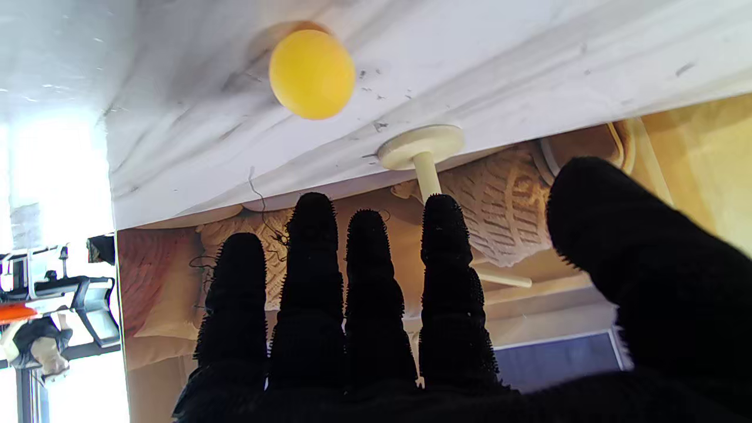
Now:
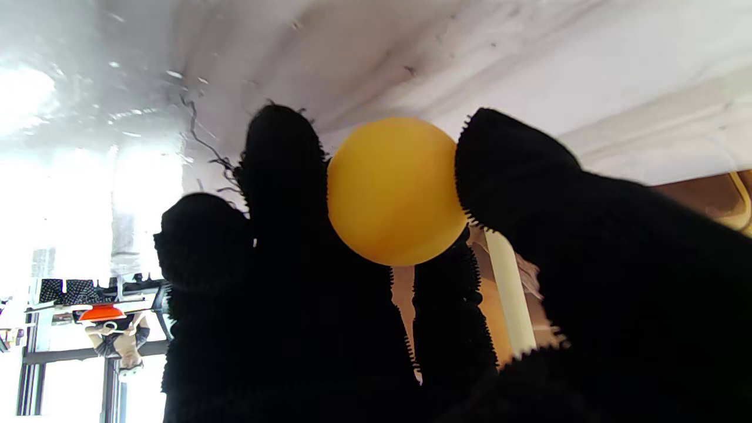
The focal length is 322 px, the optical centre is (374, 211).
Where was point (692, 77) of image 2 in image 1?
[550, 18]
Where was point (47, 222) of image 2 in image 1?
out of view
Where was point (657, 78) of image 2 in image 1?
[526, 17]
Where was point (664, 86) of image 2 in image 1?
[533, 25]
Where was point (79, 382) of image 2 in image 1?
out of view
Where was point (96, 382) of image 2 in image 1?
[10, 394]
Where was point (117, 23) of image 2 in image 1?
out of view
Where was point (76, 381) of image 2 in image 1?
out of view
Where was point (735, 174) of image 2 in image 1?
[612, 128]
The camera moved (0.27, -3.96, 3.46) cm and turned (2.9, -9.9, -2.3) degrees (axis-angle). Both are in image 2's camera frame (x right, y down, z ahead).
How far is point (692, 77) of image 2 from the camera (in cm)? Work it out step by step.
In image 1: (550, 18)
Lens distortion: small
With the camera's turn undone = (550, 18) rotated by (-2.9, 9.9, 2.3) degrees = (632, 27)
Shift in x = 632 - 692 = -60 px
Pixels from centre = 632 - 374 = 258 px
Depth = (focal length * move right - pixels from centre * move ahead) / shift = (322 * 0.27 - 258 * 3.46) / (-60) = (86.94 - 892.68) / (-60) = -805.74 / (-60) = 13.4 cm
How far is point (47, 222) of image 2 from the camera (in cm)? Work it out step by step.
In image 1: out of view, so can't triangulate
Depth ≈ 19.8 cm
